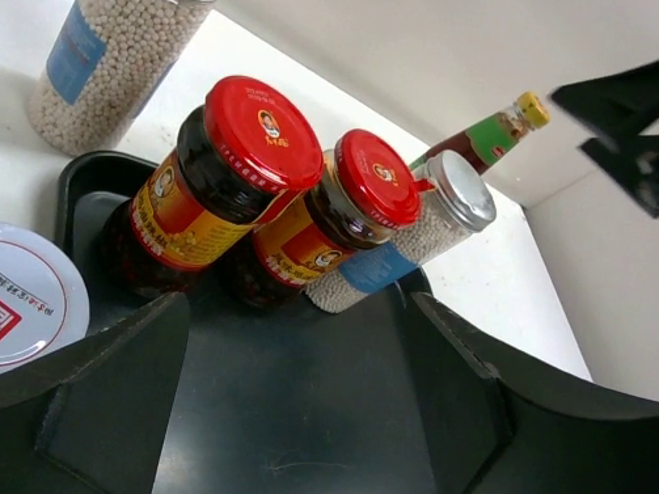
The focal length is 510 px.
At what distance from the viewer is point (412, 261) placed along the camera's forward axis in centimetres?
36.1

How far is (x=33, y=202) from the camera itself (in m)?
0.287

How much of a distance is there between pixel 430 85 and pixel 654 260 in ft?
1.458

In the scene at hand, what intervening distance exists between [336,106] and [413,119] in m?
0.186

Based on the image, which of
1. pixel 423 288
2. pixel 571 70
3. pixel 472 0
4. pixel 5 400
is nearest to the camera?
pixel 5 400

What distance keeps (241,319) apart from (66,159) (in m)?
0.153

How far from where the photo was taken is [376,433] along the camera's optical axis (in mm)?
387

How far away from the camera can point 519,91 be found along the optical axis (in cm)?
72.8

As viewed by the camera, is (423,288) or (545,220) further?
(545,220)

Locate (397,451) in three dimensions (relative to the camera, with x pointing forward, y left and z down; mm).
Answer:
(393, -52, 157)

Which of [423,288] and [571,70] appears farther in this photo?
[571,70]

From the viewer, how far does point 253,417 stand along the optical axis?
31.8 cm

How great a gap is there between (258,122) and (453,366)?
0.554ft

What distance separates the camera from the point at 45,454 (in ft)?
0.232

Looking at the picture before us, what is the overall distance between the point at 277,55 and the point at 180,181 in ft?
1.221

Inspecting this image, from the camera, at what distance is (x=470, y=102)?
2.415 ft

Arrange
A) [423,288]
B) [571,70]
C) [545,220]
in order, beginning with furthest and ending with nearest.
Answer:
[545,220]
[571,70]
[423,288]

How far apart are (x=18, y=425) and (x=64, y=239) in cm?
22.4

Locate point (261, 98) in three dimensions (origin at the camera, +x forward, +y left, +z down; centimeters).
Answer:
(24.7, 3.3, -7.2)

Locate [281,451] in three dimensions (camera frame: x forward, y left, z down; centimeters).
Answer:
(32.0, 3.1, 12.9)

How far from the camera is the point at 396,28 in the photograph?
61.8 cm

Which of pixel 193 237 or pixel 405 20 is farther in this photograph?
pixel 405 20

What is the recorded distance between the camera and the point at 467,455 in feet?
0.304
